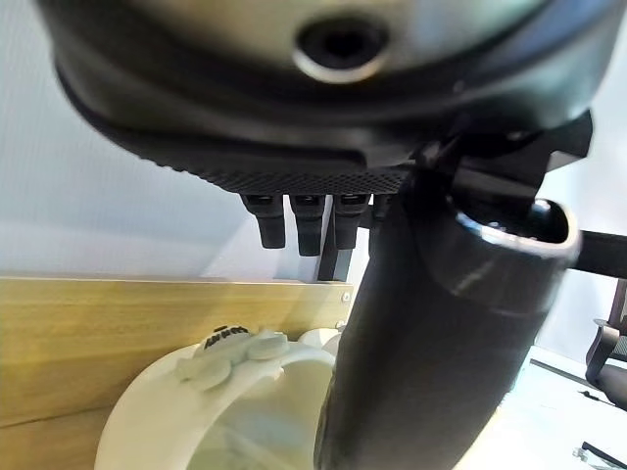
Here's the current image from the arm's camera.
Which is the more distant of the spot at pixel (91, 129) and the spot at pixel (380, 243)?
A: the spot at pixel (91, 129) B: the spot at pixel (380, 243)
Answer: A
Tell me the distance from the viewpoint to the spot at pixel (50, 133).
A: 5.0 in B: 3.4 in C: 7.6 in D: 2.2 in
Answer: C
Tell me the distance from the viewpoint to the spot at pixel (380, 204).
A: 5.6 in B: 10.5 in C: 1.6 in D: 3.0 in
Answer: A
